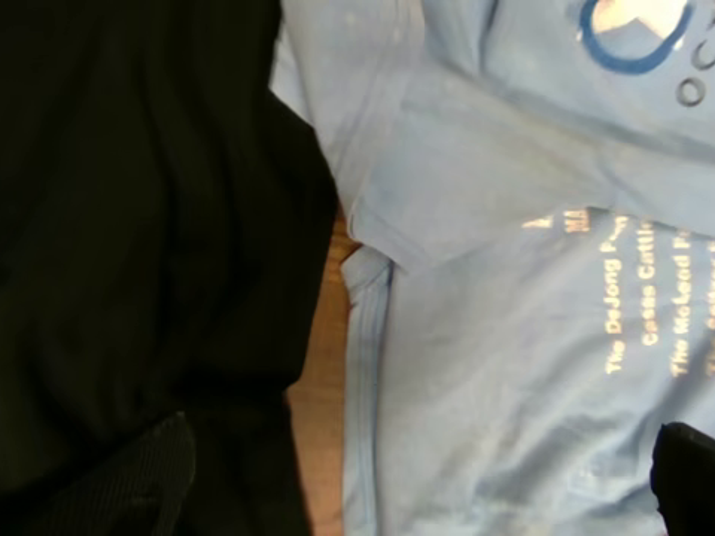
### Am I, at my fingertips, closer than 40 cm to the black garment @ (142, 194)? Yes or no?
Yes

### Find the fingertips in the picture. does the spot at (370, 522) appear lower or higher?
Lower

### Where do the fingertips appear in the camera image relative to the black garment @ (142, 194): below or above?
Below

